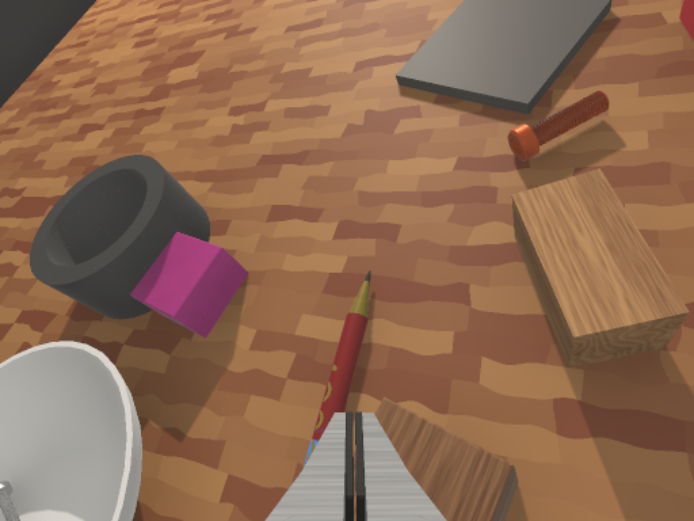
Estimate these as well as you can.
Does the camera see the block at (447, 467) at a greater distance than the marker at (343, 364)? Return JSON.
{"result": false}

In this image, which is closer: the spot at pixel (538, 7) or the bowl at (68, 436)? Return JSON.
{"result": "bowl at (68, 436)"}

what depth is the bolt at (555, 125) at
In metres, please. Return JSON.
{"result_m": 0.229}

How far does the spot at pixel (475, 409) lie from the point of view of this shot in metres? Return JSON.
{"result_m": 0.182}

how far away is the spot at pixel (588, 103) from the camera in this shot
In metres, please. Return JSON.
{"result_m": 0.227}

